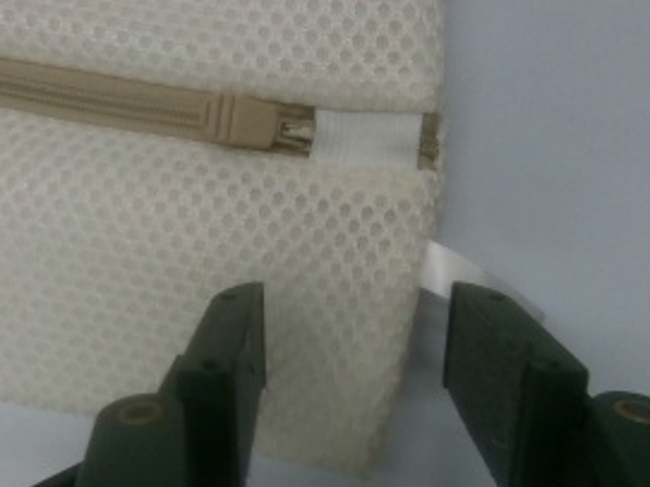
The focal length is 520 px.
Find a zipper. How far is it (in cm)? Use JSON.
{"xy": [233, 121], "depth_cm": 10.7}
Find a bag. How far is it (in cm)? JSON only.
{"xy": [85, 161], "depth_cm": 11.8}
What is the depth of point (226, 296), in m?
0.10
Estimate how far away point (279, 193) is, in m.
0.11
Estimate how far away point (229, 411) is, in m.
0.07
